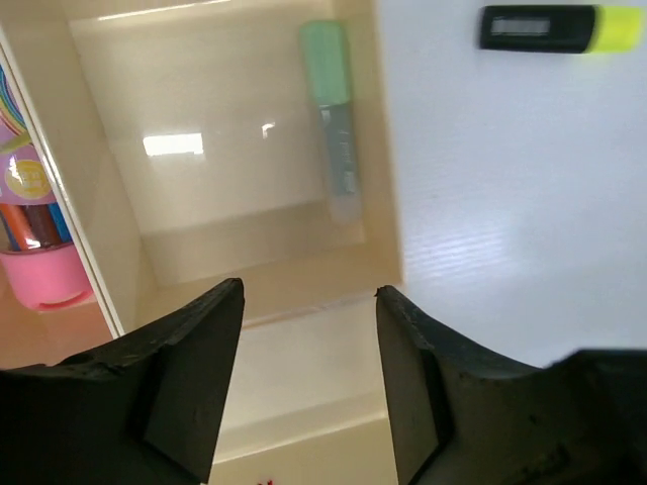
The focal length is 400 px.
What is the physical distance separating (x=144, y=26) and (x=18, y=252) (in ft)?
0.439

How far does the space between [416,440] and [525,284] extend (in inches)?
10.84

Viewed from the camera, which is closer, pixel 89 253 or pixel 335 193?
pixel 89 253

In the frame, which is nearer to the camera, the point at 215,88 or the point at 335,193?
the point at 215,88

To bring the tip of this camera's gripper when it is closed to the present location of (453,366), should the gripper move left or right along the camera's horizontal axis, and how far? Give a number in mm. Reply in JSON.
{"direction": "right", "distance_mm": 29}

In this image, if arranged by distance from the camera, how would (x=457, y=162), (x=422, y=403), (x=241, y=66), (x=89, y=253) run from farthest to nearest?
(x=457, y=162), (x=241, y=66), (x=89, y=253), (x=422, y=403)

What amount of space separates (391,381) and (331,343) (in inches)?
7.47

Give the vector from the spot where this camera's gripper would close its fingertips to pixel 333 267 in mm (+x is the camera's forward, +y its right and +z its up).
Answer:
(108, 12, 3)

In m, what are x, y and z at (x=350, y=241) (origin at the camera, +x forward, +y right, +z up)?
(0.275, 0.018, 0.003)

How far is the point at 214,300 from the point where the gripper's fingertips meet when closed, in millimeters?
40

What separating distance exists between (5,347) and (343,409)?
23.4 centimetres

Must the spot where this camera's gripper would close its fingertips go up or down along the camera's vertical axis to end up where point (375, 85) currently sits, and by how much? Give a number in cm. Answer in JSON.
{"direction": "up", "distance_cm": 9.5}

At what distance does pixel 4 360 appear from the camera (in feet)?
0.668

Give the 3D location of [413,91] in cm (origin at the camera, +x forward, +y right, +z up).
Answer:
(25.2, 5.8, 9.8)

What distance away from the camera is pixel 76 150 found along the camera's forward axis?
0.182 metres

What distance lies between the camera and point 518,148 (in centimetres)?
27.9

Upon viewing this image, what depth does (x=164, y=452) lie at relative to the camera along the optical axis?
0.262 ft

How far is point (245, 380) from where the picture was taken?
0.298 m

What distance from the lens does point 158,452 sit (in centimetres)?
7.7

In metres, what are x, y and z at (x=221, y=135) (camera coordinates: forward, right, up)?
(0.236, -0.060, 0.066)

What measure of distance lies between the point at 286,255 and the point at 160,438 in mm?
194

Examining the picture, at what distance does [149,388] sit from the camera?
0.237 feet

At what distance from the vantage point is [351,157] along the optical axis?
25.3 centimetres

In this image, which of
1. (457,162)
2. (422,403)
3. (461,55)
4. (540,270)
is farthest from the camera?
(540,270)

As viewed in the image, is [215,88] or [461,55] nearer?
[215,88]

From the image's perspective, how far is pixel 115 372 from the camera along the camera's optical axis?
64mm

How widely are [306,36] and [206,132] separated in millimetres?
79
